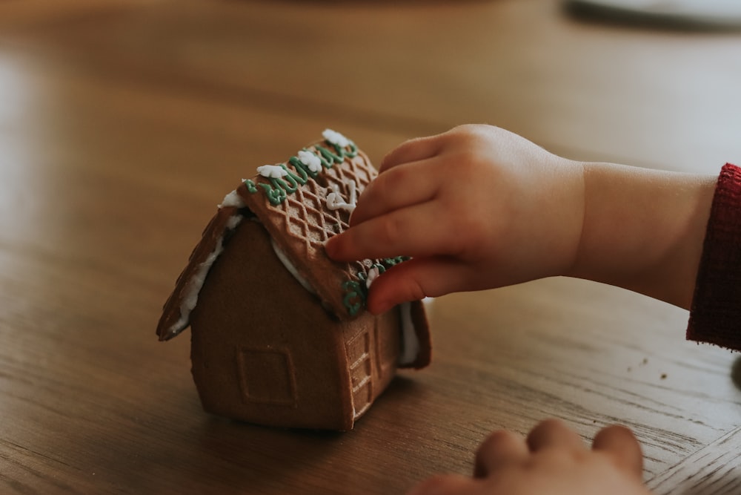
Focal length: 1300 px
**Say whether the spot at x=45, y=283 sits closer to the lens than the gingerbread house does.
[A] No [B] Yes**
[A] No

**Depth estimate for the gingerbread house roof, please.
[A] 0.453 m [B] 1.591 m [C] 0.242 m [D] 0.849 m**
[A] 0.453 m

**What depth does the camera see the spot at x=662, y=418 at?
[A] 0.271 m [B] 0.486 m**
[B] 0.486 m

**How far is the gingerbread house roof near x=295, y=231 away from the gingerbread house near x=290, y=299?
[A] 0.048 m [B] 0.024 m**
[B] 0.024 m

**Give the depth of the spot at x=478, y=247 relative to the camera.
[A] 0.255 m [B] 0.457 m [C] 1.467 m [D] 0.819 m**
[B] 0.457 m

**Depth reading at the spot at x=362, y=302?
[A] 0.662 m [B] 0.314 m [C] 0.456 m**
[C] 0.456 m

